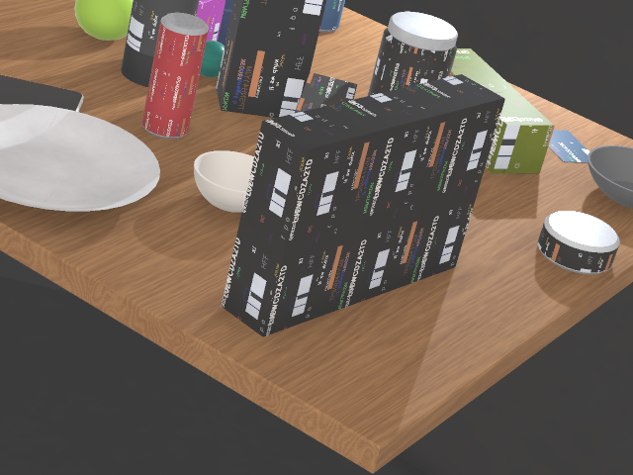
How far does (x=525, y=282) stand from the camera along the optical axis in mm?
1763

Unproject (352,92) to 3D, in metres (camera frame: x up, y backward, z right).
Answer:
(0.166, -1.921, 0.041)

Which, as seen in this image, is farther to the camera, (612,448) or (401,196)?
(612,448)

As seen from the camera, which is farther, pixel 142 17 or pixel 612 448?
pixel 612 448

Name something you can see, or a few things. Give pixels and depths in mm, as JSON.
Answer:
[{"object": "can", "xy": [579, 242], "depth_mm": 1792}, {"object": "box", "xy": [358, 200], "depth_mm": 1561}]

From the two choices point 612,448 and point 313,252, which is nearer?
point 313,252

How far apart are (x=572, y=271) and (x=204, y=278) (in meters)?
0.425

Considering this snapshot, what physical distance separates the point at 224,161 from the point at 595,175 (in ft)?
1.509

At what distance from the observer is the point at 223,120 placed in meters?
1.949

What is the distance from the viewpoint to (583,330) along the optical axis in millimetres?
2489

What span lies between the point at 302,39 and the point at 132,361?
1.040m

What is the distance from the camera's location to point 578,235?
180.8 cm

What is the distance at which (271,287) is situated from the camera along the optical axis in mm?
1534

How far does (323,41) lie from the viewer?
7.323ft

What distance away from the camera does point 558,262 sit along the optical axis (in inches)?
71.07

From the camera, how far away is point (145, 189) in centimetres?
171.2

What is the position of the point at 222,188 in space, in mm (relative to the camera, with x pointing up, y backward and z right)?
(50, -1718, -97)

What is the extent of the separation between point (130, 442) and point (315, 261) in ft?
3.797
